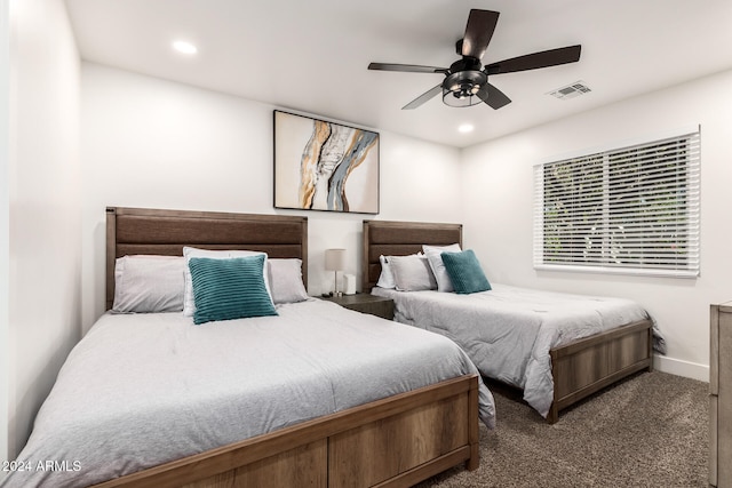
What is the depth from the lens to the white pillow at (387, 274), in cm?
386.5
